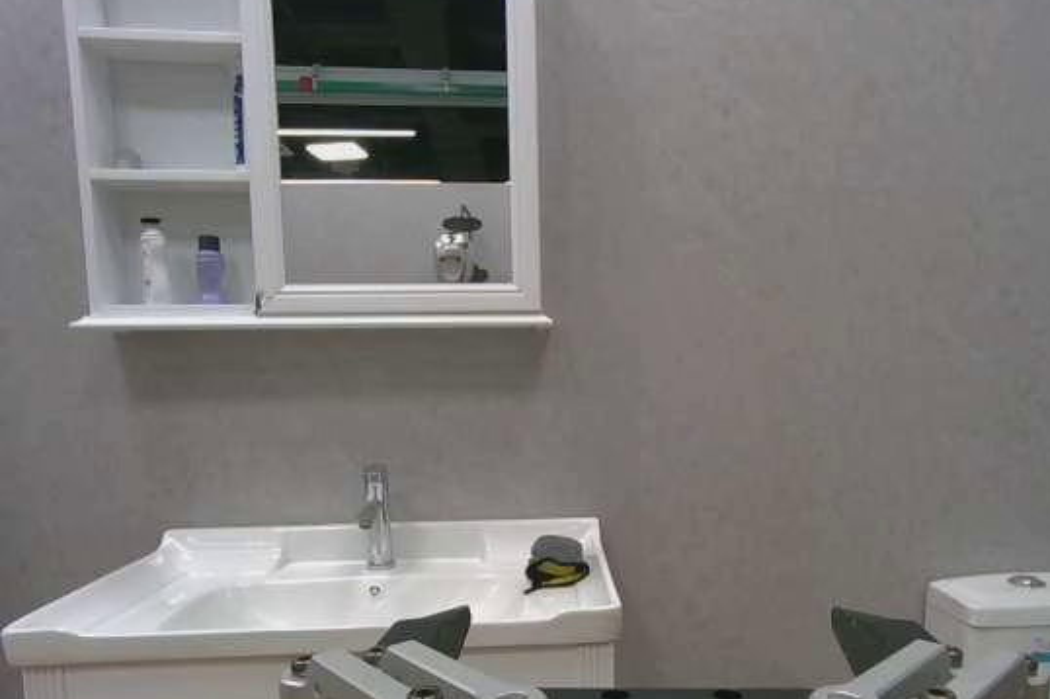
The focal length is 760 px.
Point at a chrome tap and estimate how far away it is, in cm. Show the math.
Position in the image: (375, 514)
Endpoints: (370, 465), (377, 568)
Span in the image = sqrt((377 - 370)**2 + (568 - 465)**2) = 103 px
Actual span ~ 19.2 cm
Distance = focal length * actual span / span in the image = 760 * 19.2 / 103 = 141.7 cm
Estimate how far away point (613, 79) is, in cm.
136.2
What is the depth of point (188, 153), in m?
1.311
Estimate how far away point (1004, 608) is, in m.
1.384
